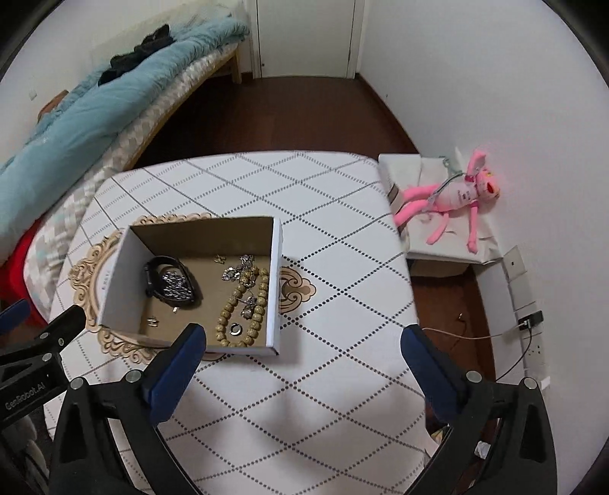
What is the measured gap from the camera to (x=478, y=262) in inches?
21.93

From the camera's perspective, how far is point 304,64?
1.520 m

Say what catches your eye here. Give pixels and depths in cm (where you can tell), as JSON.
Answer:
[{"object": "small ring", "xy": [236, 329]}, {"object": "open cardboard box", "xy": [114, 282], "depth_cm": 18.1}, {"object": "wooden bead bracelet", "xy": [248, 304]}, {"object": "table", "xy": [323, 411], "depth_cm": 19.0}, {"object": "silver chain", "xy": [171, 283]}, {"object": "pink plush toy", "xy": [456, 197], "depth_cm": 57.2}]

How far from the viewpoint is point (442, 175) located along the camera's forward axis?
26.52 inches

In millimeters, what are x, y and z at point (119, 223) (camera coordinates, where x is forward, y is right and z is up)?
(292, -298, 56)

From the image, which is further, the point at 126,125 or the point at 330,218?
the point at 126,125

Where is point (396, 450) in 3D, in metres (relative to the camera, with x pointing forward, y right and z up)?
(0.164, 0.094, -0.195)

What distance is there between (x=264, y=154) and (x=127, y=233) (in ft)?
0.814

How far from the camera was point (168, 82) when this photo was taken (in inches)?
21.99

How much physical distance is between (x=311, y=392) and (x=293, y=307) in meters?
0.090

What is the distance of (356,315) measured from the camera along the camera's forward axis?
237mm

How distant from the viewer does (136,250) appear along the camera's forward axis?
22.0cm

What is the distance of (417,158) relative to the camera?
0.699m

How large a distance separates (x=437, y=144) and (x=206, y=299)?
1012mm

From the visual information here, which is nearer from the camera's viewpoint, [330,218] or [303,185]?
[330,218]

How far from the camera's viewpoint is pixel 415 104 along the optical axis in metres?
0.883

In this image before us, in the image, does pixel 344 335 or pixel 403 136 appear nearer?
pixel 344 335

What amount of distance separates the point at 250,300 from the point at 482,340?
0.761 m
